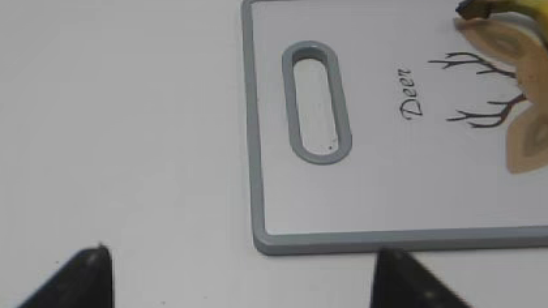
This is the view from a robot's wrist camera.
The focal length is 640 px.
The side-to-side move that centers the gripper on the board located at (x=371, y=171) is 3.3 in to the right.
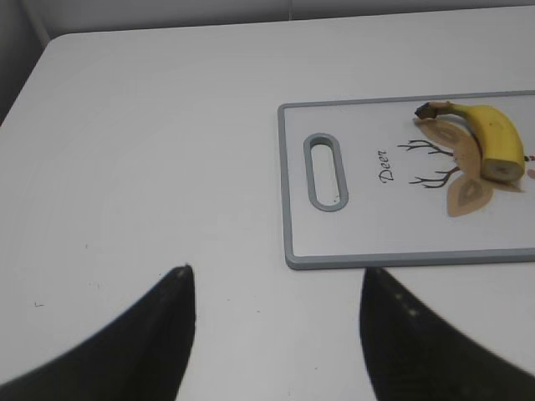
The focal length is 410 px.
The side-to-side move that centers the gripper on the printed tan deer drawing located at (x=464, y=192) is 7.5 in to the right.
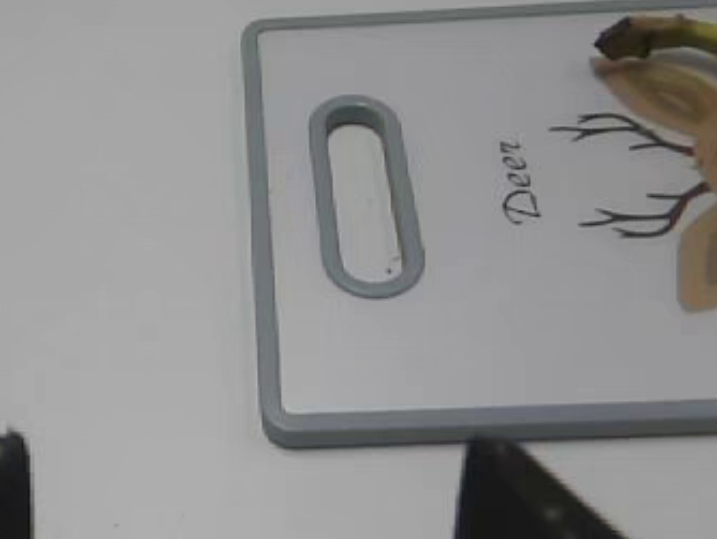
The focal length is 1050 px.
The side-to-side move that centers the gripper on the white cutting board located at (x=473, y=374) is 3.4 in to the right.
